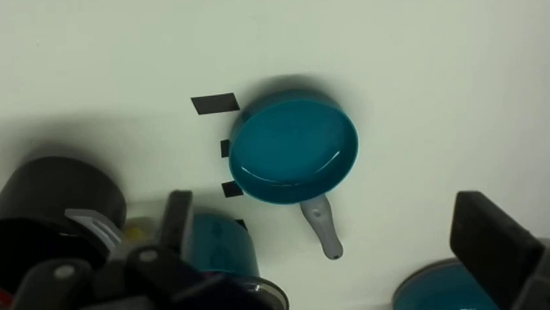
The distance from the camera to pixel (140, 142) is 42 centimetres.
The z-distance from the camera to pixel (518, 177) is 53 centimetres.
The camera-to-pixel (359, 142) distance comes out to 46 centimetres.
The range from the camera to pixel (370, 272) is 58 centimetres.
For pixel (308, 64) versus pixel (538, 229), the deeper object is pixel (538, 229).
